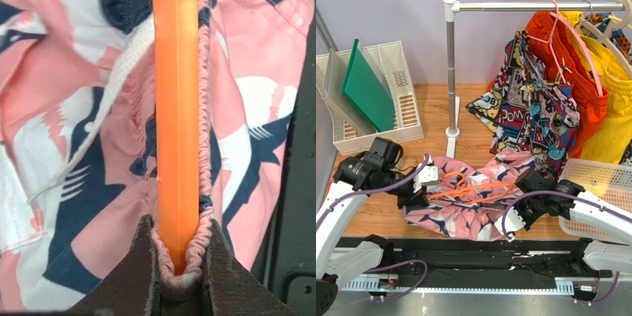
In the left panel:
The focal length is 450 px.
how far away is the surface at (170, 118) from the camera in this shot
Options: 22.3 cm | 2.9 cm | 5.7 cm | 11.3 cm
11.3 cm
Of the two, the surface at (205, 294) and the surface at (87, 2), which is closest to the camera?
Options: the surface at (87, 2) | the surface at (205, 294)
the surface at (205, 294)
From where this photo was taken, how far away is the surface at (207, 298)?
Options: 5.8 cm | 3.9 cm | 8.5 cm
8.5 cm
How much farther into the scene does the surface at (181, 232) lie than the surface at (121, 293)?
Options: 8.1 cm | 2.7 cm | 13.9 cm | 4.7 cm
2.7 cm
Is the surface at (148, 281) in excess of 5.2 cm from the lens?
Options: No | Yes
Yes
